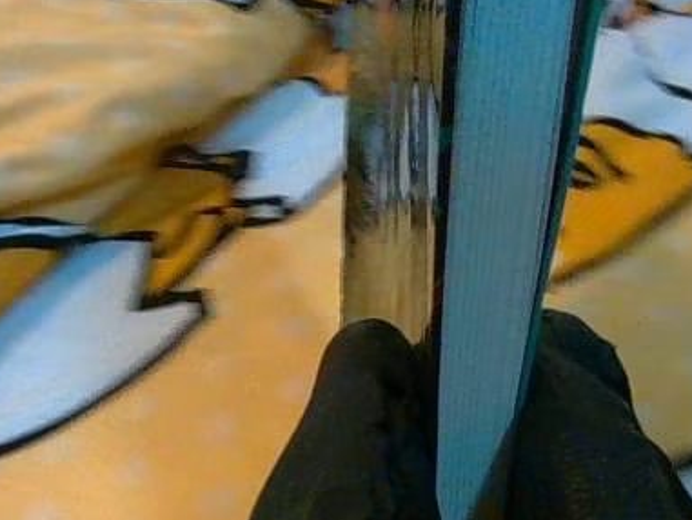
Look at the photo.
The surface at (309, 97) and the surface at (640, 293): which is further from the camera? The surface at (309, 97)
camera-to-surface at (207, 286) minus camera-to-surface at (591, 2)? 20.6 cm
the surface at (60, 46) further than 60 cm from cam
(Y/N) N
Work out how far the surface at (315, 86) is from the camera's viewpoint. 36.7 cm
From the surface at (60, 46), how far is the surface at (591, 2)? 28.9 cm
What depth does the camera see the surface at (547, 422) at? 6.6 cm
